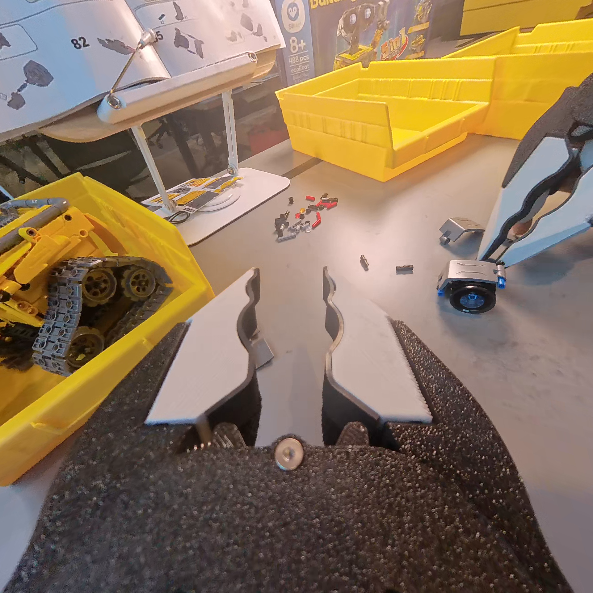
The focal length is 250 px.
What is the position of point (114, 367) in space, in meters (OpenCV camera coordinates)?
(-0.133, 0.052, 0.182)

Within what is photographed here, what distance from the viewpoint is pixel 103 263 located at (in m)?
0.227

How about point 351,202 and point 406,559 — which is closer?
point 406,559

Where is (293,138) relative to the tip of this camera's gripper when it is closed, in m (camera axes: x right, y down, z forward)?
(-0.006, -0.312, 0.360)

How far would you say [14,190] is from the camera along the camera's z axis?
2.584 meters

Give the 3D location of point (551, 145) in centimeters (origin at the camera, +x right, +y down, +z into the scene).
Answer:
(19.3, -11.5, 18.9)

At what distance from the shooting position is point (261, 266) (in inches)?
11.83

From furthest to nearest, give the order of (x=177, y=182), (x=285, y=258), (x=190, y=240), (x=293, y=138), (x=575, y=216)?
1. (x=177, y=182)
2. (x=293, y=138)
3. (x=190, y=240)
4. (x=285, y=258)
5. (x=575, y=216)

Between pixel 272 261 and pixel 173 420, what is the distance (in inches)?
9.92

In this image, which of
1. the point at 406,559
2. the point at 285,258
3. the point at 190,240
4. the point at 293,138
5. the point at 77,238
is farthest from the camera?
the point at 293,138

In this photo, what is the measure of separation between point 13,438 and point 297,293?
224mm

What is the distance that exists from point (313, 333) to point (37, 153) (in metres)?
2.213

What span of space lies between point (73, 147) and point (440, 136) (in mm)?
2295

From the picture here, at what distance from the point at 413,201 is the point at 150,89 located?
1.083 ft

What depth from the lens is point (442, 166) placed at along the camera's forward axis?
38.0cm

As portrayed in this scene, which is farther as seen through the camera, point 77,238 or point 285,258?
point 285,258

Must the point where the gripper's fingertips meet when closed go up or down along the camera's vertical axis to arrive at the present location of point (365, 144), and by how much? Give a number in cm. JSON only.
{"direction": "up", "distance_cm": 20.8}

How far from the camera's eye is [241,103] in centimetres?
171.2

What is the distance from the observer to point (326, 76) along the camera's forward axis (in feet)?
1.629

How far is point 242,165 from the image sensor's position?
536mm

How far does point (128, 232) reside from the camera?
30.4 cm

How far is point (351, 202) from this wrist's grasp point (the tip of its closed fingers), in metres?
0.255

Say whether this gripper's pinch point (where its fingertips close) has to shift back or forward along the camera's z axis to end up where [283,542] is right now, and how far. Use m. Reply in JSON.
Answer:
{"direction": "back", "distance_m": 0.112}

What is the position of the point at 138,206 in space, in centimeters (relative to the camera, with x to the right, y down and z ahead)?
(-14.2, -8.1, 22.4)

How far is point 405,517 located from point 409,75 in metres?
0.627

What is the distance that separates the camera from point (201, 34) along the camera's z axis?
0.294 metres

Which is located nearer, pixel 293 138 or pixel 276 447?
pixel 276 447
